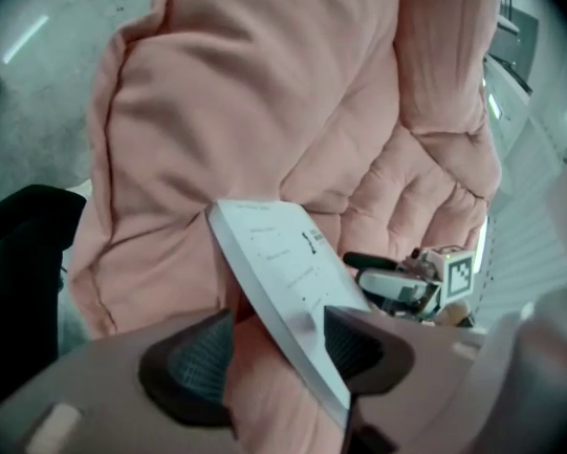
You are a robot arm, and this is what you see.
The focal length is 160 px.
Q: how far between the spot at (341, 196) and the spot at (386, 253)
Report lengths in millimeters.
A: It's about 207 millimeters.
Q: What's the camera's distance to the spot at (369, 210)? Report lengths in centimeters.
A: Estimated at 34.1 centimeters.
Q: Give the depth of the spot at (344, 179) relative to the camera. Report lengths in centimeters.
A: The spot at (344, 179) sits about 25.6 centimeters away.
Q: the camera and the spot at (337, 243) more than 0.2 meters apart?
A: yes
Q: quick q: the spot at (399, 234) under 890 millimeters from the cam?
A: yes
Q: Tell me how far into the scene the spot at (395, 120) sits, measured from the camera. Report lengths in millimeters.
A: I'd say 255 millimeters.
